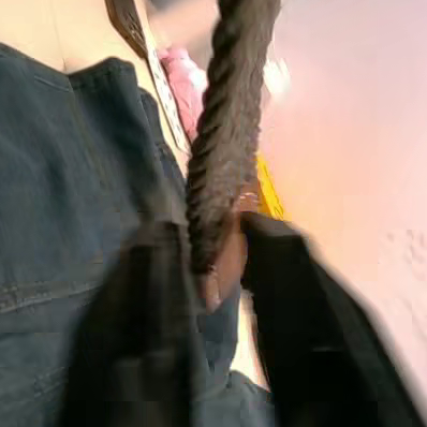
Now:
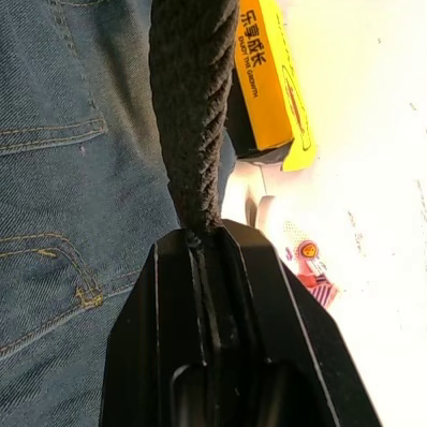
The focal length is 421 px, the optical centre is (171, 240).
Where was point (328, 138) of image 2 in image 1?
hidden
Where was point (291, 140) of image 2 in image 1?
hidden
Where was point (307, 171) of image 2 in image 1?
hidden
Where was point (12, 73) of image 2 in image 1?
[75, 229]
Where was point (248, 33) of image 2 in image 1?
hidden
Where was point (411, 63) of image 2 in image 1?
[382, 203]
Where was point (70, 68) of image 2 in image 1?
[113, 222]
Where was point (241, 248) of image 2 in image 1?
on the gripper
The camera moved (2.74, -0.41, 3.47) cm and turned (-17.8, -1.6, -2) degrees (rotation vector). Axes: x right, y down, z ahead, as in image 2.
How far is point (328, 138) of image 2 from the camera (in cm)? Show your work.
In image 1: hidden, so can't triangulate
Depth by eye ≈ 53.9 cm
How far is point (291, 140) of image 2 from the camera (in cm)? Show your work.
In image 1: hidden, so can't triangulate
Depth by eye ≈ 43.5 cm
